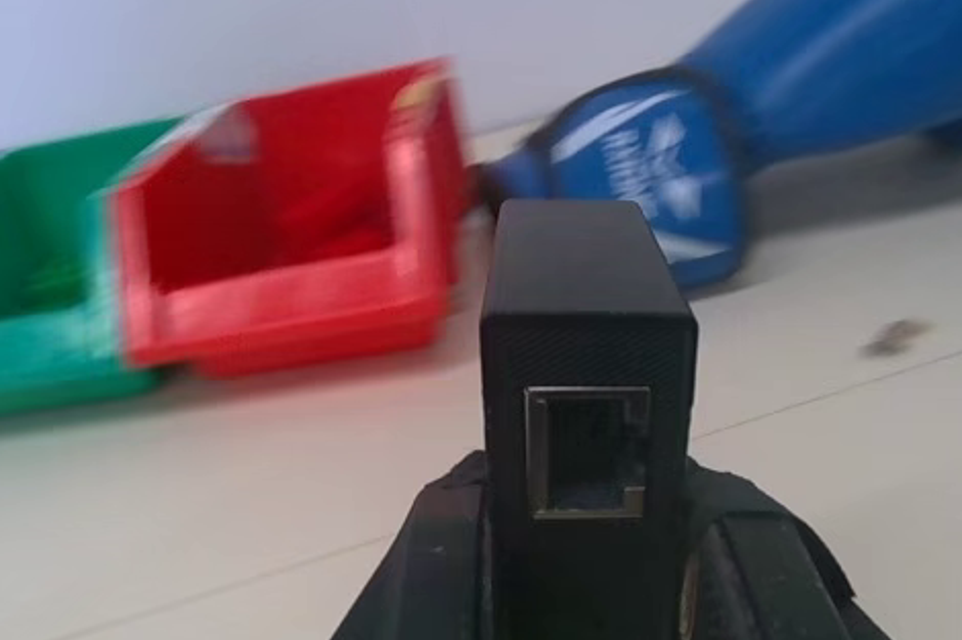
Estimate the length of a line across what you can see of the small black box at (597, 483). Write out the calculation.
Real size ≈ 1.8 cm
Edges: (492, 483), (682, 483)
Size in pixels = 682 - 492 = 190 px
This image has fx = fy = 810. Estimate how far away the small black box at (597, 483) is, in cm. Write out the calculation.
Depth = focal length · real size / size in pixels = 810 · 1.8 / 190 = 7.7 cm
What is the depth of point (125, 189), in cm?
31.9
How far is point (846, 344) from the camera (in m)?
0.285
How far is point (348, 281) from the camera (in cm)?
30.6
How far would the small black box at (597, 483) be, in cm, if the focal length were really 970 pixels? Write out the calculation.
Depth = focal length · real size / size in pixels = 970 · 1.8 / 190 = 9.2 cm
